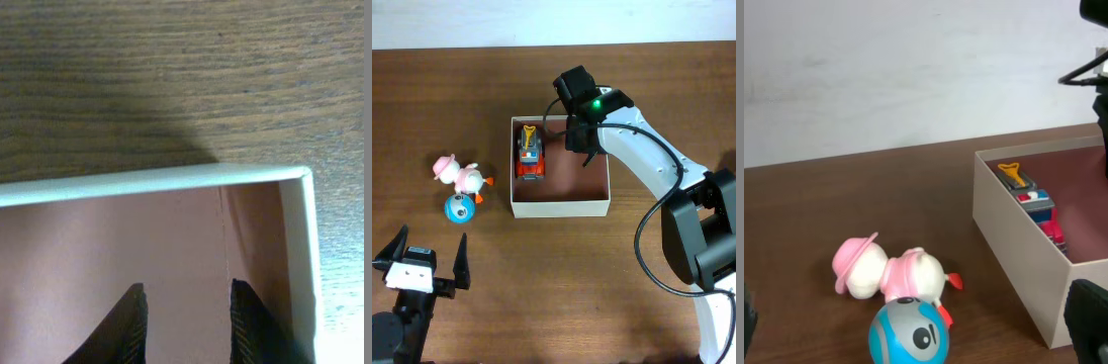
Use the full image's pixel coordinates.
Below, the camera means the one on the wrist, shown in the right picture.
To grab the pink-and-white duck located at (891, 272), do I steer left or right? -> Left.
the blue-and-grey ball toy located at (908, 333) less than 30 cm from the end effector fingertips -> Yep.
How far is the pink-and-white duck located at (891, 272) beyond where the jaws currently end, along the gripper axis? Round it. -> 16 cm.
